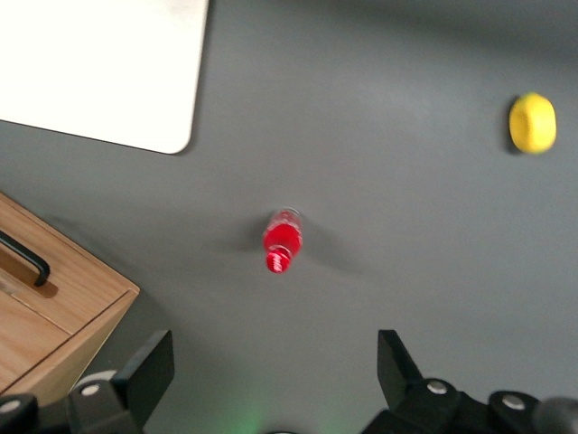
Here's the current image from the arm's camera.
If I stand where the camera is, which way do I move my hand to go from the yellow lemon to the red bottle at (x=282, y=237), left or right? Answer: left
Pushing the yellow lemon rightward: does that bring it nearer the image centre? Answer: no
